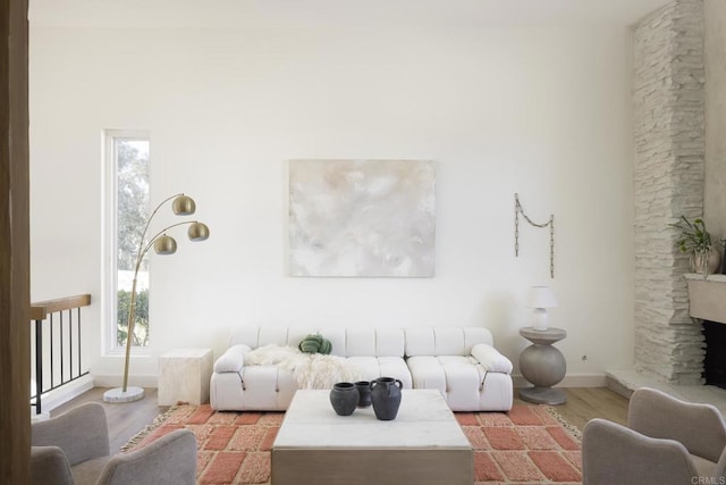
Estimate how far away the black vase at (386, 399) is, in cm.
277.7
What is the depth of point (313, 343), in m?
4.418
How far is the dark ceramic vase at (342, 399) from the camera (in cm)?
285.5
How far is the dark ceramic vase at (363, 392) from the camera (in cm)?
298.8
